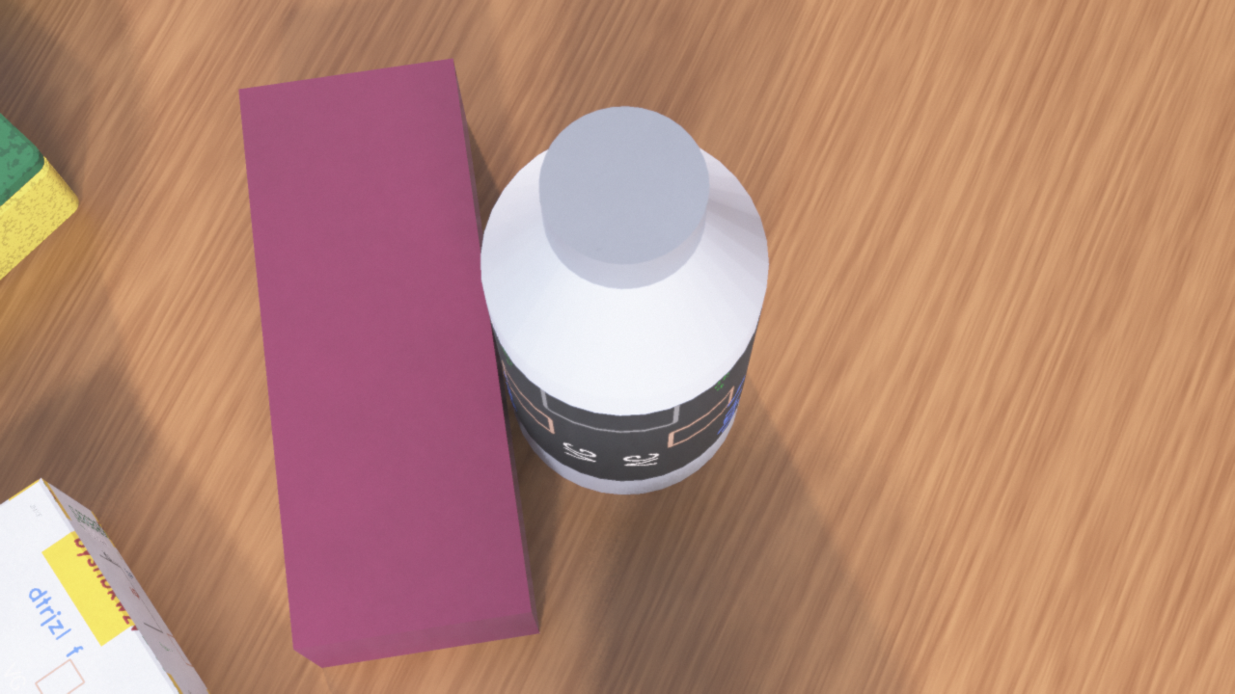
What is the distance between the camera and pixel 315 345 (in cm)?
37.7

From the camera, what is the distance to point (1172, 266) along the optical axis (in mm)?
418

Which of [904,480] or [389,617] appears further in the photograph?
[904,480]

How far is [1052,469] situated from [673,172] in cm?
15.8

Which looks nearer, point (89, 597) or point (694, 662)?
point (89, 597)

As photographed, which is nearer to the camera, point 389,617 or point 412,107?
point 389,617

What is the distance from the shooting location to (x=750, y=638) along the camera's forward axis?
391 mm

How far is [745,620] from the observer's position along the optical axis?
0.392m

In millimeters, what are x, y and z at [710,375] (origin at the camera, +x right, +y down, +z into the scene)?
(18, 6, 323)

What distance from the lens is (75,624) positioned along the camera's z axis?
354 millimetres

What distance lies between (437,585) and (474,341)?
56mm

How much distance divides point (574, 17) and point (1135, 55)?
14.8cm

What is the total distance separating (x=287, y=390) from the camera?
373 millimetres

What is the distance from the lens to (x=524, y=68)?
436mm

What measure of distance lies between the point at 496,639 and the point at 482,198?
11.3cm

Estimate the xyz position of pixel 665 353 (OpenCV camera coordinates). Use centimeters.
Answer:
(0.9, 0.1, 31.3)

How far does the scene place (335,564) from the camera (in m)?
0.362
